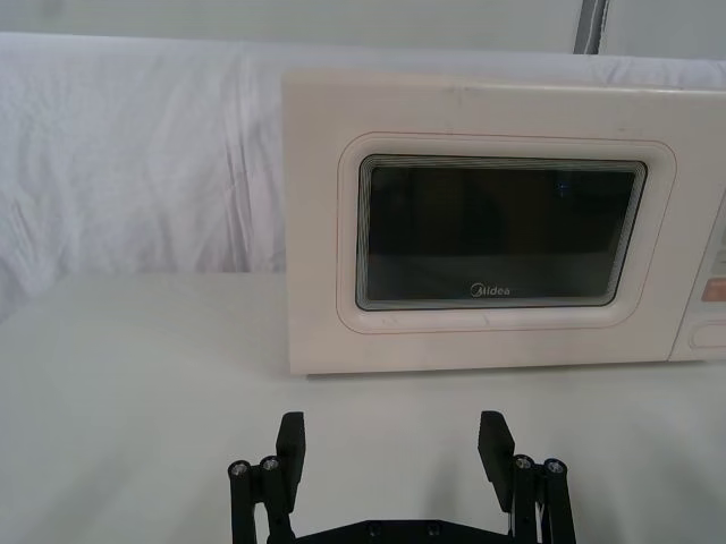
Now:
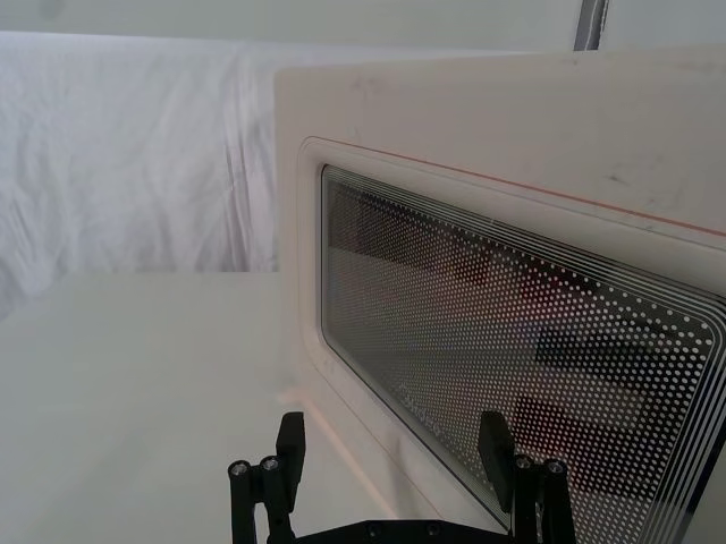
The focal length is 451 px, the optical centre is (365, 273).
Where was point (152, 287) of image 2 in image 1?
[153, 288]
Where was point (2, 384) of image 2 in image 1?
[5, 385]
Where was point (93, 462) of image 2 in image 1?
[96, 464]
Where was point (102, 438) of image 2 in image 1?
[105, 439]
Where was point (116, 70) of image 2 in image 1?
[117, 71]
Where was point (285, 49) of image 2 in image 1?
[286, 50]
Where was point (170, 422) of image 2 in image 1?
[172, 423]
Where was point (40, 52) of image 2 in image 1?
[41, 53]
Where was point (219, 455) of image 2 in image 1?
[221, 456]
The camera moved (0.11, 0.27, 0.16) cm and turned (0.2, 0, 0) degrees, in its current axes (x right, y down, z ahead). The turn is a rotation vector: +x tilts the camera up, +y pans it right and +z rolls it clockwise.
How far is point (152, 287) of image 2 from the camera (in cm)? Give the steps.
Same point in image 1: (153, 288)
Lens distortion: small
Corrected for the turn = (153, 288) rotated by (-0.2, 0, 0) degrees = (153, 290)
Shift in y = 290 − 287 = 3 px, too small to triangulate
Depth by eye ≈ 57.5 cm
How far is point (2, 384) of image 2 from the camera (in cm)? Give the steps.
Same point in image 1: (5, 385)
Lens distortion: small
Corrected for the turn = (5, 385) rotated by (-0.2, 0, 0) degrees = (5, 387)
Shift in x = 5 − 2 = 3 px, too small to triangulate
Depth by eye ≈ 38.6 cm
